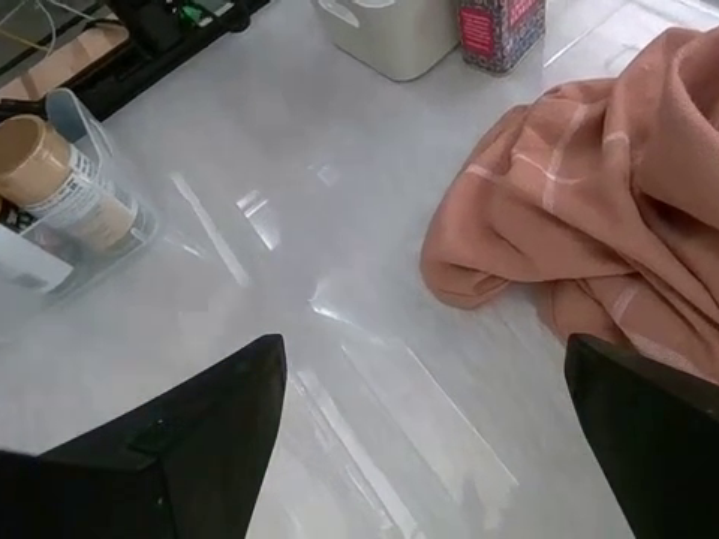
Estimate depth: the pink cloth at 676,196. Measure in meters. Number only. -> 0.216
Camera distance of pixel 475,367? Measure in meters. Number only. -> 0.299
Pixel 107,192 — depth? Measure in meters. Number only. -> 0.375
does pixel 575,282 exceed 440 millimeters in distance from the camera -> No
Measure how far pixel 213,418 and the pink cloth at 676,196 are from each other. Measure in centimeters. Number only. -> 22.8
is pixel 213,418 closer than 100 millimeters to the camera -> Yes
